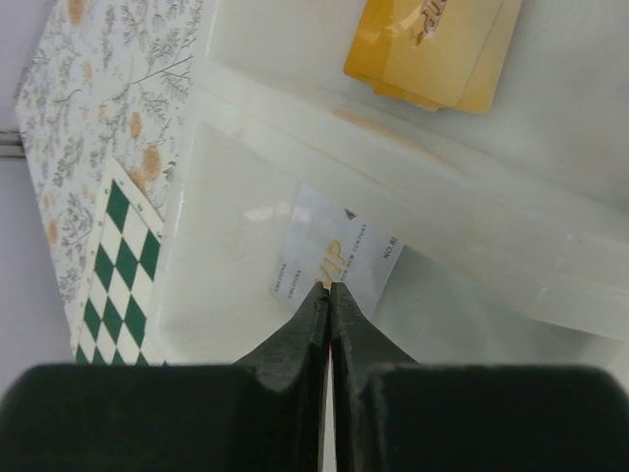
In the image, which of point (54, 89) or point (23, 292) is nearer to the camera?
point (54, 89)

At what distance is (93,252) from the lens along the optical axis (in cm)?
43.8

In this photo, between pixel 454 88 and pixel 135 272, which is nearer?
pixel 454 88

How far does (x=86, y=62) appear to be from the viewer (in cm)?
41.0

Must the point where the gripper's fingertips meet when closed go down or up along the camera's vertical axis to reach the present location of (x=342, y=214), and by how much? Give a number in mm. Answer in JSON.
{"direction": "up", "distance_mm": 30}

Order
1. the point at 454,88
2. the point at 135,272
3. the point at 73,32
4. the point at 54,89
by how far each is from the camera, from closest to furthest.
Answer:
1. the point at 454,88
2. the point at 135,272
3. the point at 73,32
4. the point at 54,89

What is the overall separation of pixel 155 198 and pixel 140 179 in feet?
0.10

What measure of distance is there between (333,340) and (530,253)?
0.05 metres

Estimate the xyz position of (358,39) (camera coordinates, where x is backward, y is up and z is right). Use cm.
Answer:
(-18.8, 8.7, 2.0)

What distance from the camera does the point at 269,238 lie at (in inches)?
8.46

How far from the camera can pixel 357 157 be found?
0.11 metres

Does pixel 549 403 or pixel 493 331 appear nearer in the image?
pixel 549 403

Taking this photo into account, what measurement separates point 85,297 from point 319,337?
450 millimetres

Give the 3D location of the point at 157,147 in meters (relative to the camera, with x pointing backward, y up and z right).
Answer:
(-0.335, 0.069, -0.121)

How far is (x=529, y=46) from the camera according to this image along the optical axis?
0.15m

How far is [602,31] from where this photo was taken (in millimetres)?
134

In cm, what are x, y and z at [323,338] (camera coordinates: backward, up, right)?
(-9.9, -2.4, 0.2)

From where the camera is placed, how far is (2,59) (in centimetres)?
50.5

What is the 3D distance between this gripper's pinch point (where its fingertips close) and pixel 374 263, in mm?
51

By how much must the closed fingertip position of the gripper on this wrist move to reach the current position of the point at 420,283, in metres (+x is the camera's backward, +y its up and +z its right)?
(-0.039, -0.001, 0.042)

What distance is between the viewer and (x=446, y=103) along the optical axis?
164 millimetres

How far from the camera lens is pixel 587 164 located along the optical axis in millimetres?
141

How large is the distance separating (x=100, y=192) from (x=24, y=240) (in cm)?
28.5

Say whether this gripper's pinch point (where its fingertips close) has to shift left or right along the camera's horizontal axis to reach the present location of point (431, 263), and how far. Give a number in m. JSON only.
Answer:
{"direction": "right", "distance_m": 0.046}

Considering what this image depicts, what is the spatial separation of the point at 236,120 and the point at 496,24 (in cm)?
9.9

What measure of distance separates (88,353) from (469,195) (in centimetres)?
49.4

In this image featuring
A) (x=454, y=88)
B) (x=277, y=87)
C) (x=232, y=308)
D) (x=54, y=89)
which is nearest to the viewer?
(x=277, y=87)
